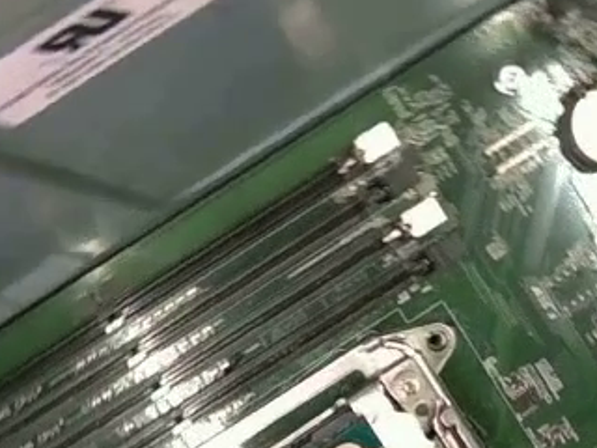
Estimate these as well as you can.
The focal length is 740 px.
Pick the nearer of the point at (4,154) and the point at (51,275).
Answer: point at (4,154)
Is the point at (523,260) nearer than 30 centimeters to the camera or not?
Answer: Yes
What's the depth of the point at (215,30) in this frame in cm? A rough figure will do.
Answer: 10
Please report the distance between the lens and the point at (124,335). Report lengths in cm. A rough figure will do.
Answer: 19
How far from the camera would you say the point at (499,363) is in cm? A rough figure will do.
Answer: 19
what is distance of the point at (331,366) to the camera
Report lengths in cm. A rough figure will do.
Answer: 19
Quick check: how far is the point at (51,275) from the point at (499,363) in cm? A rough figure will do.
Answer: 11
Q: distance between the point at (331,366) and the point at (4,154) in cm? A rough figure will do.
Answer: 11
